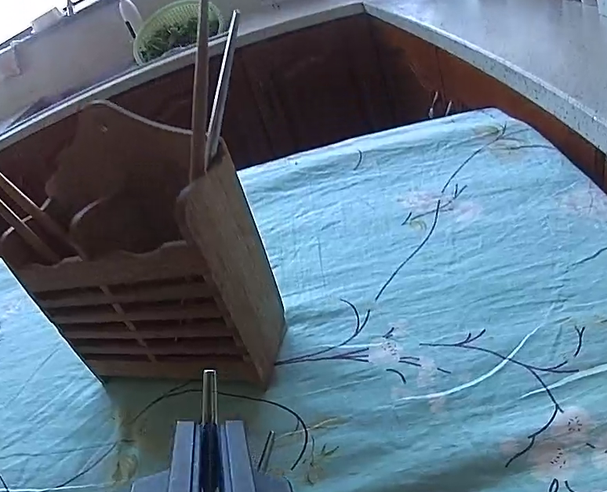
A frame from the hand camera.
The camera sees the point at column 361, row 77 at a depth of 48.1 inches.
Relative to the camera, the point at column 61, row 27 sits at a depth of 62.6 inches.
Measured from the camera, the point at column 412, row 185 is 16.8 inches away.
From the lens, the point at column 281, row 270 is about 14.8 inches away.
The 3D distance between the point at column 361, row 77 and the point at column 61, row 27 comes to 47.5 inches.
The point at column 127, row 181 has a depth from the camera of 10.7 inches.
